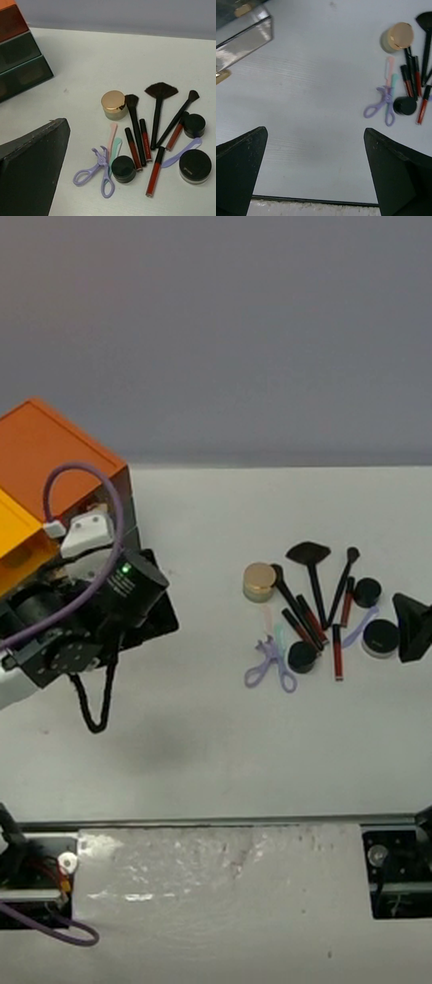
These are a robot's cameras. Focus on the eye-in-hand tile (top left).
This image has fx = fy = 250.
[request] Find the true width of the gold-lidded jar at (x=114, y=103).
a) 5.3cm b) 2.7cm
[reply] a
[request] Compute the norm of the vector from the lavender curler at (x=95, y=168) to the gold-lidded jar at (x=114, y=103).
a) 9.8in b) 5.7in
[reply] b
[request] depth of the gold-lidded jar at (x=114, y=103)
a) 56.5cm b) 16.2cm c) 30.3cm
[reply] a
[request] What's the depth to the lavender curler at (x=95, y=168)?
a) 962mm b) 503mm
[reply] b
